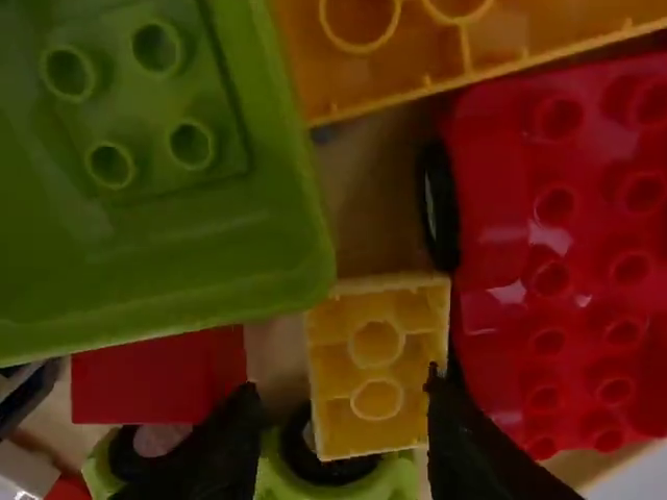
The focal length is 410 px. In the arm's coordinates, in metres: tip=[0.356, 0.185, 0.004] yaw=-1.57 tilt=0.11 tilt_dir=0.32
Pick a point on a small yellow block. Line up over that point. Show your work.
Small yellow block: pixel (376, 402)
Going straight down, the gripper lands at: (344, 401)
Error right in the image ≈ 0.008 m
Error up in the image ≈ 0.000 m
Image right, in the arm's axes = (cos(yaw), sin(yaw)) = (cos(-1.57), sin(-1.57)) = (0.001, -1.000)
Image up, in the arm's axes = (-sin(yaw), cos(yaw)) = (1.000, 0.001)
Move = error right × image right + error up × image up = 0.008 × (0.001, -1.000) + 0.000 × (1.000, 0.001) = (0.000, -0.008) m
Goal = tip + move = (0.356, 0.185) + (0.000, -0.008) = (0.356, 0.177) m
Length of the move = √(0.000² + (-0.008)²) = 0.008 m
Lined up before moving (within 0.02 m)? 0.008 < 0.02, so yes
